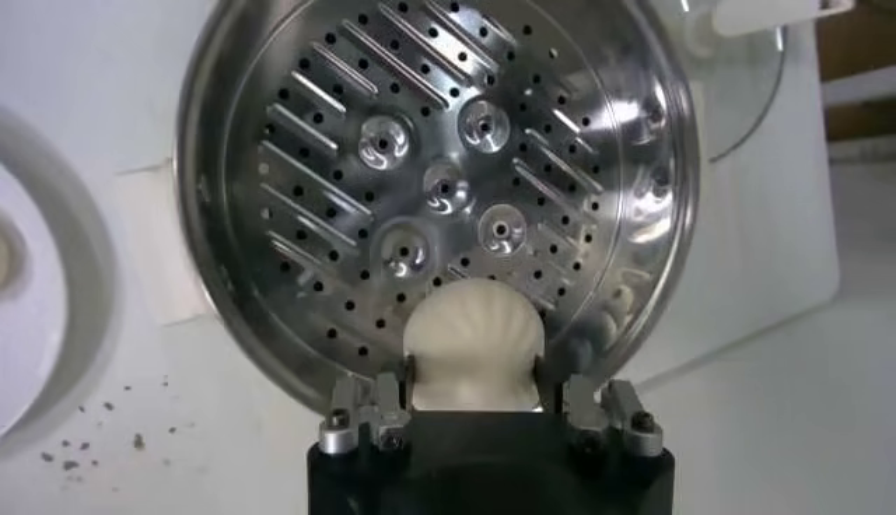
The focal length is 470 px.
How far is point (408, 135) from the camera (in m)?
0.309
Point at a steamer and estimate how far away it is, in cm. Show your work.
Location: (254, 168)
Opposite edges: (182, 206), (693, 206)
Size in the image = 693 - 182 = 511 px
Actual size ~ 29.5 cm
Distance from the camera = focal length * actual size / size in the image = 470 * 29.5 / 511 = 27.1 cm
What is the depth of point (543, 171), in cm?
34.0
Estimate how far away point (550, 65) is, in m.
0.330
